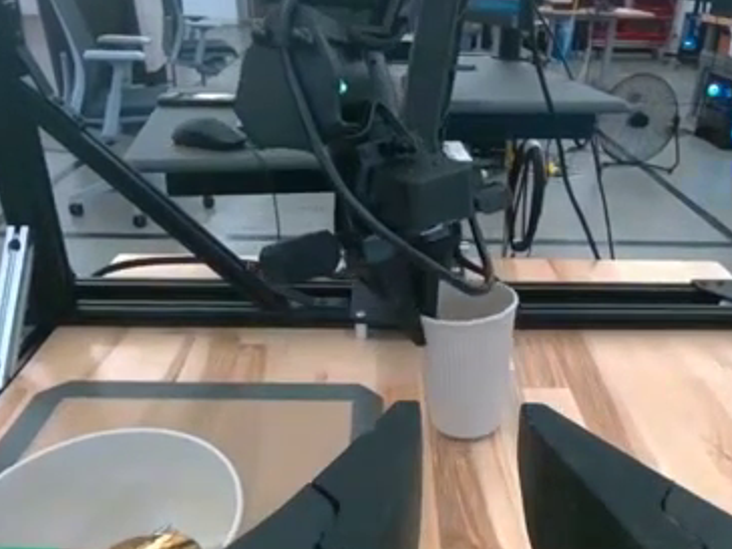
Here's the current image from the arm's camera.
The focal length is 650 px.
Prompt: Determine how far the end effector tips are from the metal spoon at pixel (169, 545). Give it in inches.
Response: 14

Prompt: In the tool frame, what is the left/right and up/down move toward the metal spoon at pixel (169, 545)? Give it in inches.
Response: 6 left and 9 down

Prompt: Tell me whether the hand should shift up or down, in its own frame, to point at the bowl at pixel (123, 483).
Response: down

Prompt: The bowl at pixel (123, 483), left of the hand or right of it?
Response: left

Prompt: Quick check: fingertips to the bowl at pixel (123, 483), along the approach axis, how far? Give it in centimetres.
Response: 25

